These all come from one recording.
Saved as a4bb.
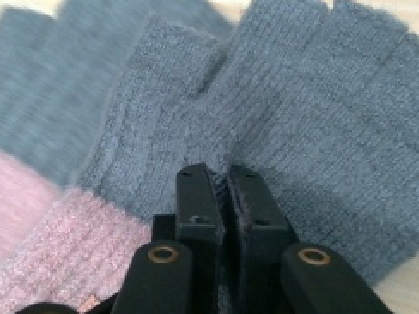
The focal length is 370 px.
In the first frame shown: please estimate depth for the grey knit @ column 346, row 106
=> Around 10.9 cm
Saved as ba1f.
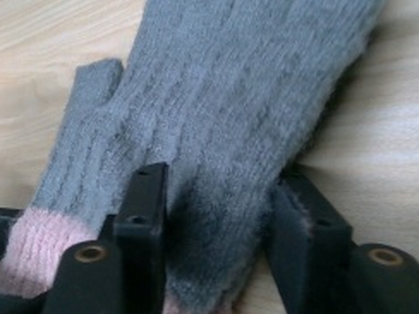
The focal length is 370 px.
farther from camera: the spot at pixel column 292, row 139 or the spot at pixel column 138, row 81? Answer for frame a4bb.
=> The spot at pixel column 138, row 81
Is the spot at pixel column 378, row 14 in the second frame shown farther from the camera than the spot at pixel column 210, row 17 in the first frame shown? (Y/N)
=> N
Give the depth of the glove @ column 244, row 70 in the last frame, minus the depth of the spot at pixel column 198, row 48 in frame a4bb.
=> -2.8 cm
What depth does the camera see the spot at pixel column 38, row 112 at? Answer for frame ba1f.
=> Around 21.5 cm
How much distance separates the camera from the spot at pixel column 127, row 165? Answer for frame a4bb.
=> Around 11.8 cm
